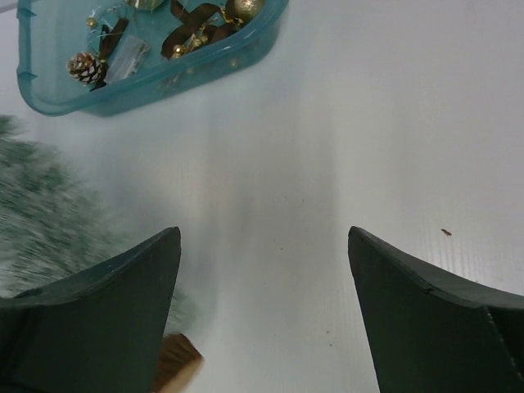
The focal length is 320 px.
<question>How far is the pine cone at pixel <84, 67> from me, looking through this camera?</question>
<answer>45.8 cm.</answer>
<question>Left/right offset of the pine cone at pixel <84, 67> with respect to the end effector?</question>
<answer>Left by 25.0 cm.</answer>
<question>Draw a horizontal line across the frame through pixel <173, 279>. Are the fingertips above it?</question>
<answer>Yes.</answer>
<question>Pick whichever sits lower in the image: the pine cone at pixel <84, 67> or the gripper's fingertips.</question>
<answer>The gripper's fingertips.</answer>
